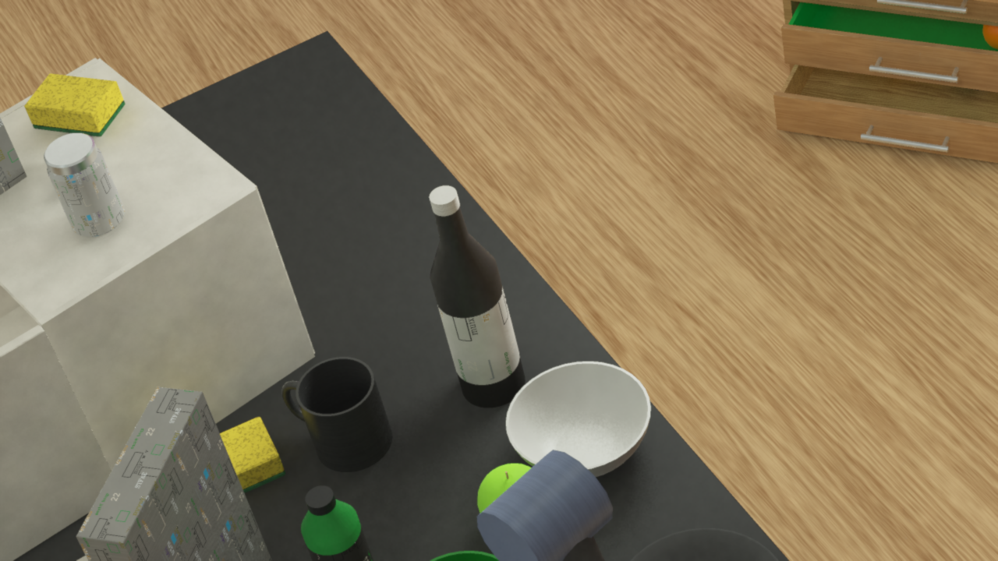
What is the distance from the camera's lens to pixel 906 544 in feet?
10.40

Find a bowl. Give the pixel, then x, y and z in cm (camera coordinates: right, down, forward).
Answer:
(580,415), at (9.3, 15.4, 234.9)

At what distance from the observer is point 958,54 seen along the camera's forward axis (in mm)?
3670

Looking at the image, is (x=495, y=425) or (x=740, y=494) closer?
(x=495, y=425)

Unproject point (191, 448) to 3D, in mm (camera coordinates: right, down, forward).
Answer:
(-310, 169, 2076)

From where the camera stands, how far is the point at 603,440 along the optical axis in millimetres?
2318

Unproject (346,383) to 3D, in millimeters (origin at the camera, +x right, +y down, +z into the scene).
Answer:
(-177, 120, 2384)

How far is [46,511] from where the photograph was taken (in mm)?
2344

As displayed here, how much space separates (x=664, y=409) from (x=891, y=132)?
0.73m

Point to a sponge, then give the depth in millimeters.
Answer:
[75, 104], 2433 millimeters

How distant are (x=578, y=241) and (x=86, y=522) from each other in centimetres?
191.1

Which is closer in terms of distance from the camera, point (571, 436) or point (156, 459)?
point (156, 459)

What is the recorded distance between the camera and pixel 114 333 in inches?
90.05

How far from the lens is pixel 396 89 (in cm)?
422.0

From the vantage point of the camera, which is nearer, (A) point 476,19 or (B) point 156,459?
(B) point 156,459

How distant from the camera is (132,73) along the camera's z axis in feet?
14.52

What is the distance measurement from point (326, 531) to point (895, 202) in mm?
1851

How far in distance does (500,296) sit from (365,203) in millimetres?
445

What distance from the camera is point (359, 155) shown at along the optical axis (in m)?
2.77
